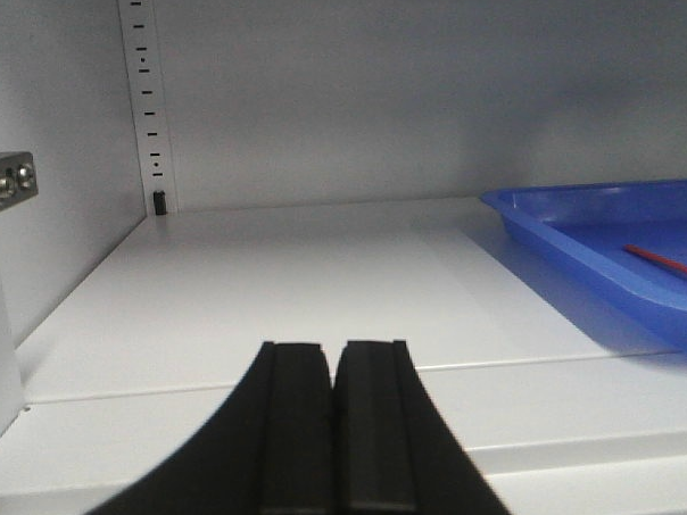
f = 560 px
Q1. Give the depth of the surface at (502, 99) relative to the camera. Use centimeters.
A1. 58.0 centimetres.

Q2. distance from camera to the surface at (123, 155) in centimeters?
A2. 49.7 centimetres.

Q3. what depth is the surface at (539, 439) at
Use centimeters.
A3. 20.3 centimetres.

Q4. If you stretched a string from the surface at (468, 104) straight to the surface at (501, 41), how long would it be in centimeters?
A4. 6.8 centimetres.

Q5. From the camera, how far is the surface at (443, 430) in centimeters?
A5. 9.0 centimetres.

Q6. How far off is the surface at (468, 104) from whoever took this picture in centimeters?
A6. 57.7 centimetres.

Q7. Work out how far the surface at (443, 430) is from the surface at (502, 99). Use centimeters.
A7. 54.7 centimetres.

